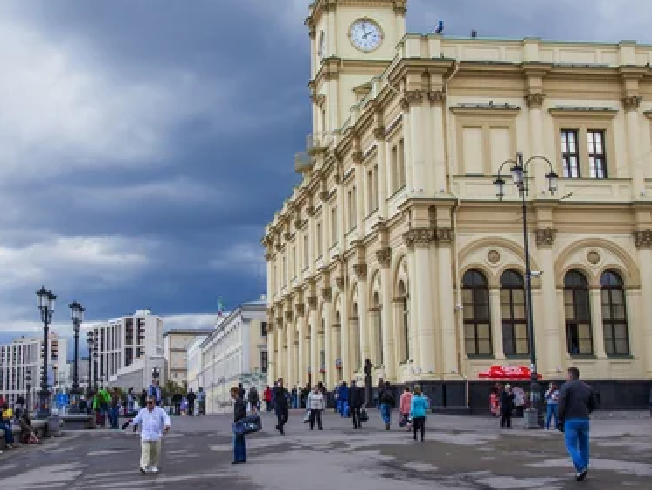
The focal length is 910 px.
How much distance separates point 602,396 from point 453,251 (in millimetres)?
8901

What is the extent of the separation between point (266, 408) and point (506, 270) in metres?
21.3

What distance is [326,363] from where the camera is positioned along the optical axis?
2212 inches

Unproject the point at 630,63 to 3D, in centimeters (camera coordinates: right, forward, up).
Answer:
(1392, 4283, 831)

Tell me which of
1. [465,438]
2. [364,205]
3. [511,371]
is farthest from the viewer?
[364,205]

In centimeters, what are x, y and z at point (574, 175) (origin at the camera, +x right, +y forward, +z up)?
(1129, 4244, 315)

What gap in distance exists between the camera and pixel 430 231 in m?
39.6

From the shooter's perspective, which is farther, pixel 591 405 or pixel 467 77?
pixel 467 77

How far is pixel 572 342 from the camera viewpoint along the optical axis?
41.1 metres

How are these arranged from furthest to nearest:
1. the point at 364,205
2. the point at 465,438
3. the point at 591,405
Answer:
the point at 364,205 > the point at 465,438 > the point at 591,405

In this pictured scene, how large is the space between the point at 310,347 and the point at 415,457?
4131 cm

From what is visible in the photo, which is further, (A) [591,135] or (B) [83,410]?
(B) [83,410]

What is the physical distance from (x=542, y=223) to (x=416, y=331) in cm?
745

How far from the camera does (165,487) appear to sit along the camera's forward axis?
1479 cm

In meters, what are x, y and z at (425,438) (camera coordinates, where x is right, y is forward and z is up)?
(2.62, 24.34, -5.10)

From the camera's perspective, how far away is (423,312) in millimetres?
39147

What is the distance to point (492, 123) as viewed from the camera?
136 ft

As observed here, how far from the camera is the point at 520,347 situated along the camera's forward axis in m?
40.4

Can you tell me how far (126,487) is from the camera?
15.1 m

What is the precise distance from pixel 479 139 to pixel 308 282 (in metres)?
21.2

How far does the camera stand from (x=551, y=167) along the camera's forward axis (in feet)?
132

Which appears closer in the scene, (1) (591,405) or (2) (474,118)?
(1) (591,405)

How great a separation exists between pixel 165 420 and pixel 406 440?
27.1 ft
